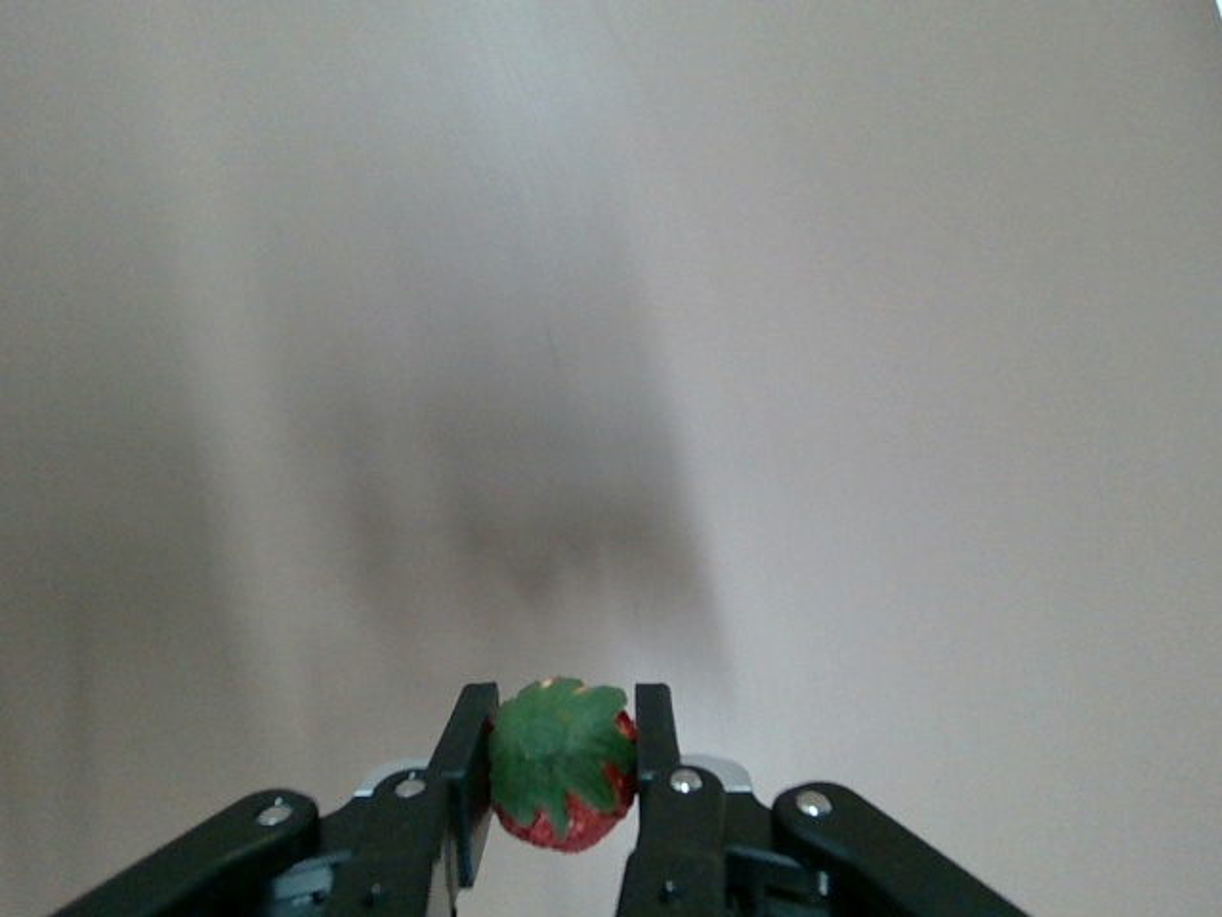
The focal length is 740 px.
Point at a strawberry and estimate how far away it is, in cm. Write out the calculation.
Pixel: (562, 744)
Endpoints: (562, 679), (562, 851)
Size in the image = 851 - 679 = 172 px
Actual size ~ 3.1 cm
Depth = focal length * actual size / size in the image = 740 * 3.1 / 172 = 13.3 cm
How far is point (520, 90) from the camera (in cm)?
26.9
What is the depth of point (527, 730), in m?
0.142
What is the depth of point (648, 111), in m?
0.269
